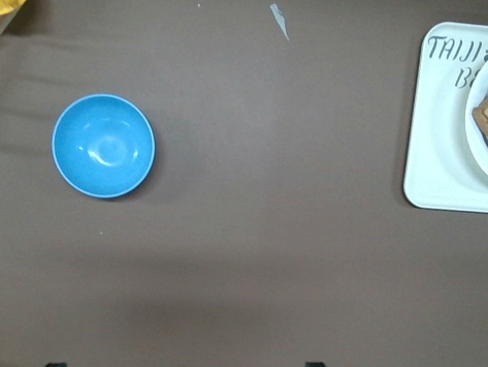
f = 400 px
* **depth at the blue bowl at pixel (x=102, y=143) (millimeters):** 564
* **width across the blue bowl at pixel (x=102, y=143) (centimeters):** 13.6
